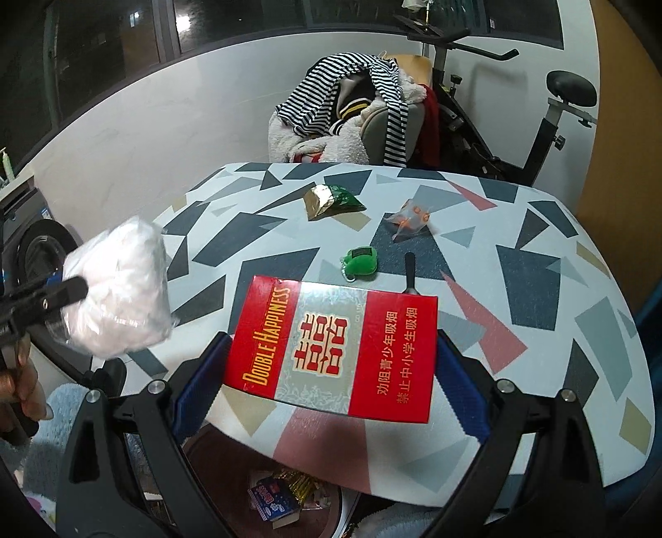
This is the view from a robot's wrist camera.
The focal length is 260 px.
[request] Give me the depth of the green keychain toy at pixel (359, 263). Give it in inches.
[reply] 11.5 inches
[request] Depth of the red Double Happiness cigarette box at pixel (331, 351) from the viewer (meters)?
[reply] 0.097 meters
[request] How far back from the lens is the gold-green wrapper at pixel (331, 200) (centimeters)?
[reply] 40.3 centimeters
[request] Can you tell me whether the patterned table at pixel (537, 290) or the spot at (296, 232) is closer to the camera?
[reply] The patterned table at pixel (537, 290)
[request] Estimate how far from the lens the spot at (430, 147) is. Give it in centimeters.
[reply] 85.0 centimeters
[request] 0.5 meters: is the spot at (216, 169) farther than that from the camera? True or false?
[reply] True
